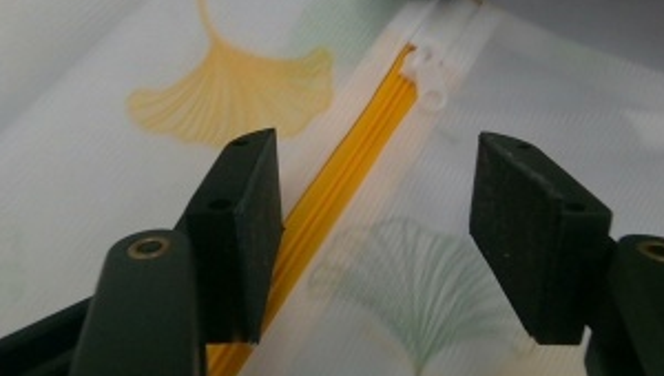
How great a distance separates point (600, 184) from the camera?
0.142 m

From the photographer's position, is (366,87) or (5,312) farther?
(366,87)

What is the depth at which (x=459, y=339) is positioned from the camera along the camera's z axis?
122 mm

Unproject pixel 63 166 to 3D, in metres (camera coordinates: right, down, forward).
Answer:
(-0.066, -0.005, 0.119)

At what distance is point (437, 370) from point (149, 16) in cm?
12.4

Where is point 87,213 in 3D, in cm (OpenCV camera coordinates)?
(-5.9, 0.6, 11.7)

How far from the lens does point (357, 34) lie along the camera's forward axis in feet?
0.482

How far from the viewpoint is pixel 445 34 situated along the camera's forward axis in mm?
152

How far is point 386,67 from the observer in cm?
14.4

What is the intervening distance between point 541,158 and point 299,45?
0.081 m

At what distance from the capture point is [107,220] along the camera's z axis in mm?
117

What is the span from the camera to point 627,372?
0.066 m

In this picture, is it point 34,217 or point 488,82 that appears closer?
point 34,217

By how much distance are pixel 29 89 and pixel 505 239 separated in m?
0.121

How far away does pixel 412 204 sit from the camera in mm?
131

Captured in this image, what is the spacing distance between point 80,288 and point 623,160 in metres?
0.155

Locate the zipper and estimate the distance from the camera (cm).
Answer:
(339, 182), 13.0 cm

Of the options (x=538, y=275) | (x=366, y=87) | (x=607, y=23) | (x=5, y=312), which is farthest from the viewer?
(x=607, y=23)
